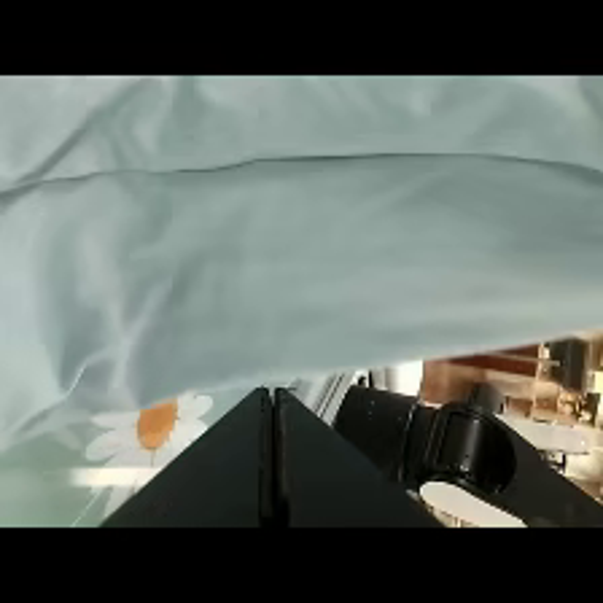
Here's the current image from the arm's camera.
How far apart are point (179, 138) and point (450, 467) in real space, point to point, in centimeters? Around 37.4 cm.
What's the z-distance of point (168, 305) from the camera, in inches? Point (168, 305) sits about 14.7 in away.
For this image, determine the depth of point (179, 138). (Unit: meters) About 0.360 m.
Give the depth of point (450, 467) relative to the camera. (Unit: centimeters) It's about 56.8 cm away.
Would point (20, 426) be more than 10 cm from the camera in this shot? yes
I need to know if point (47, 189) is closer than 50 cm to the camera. yes
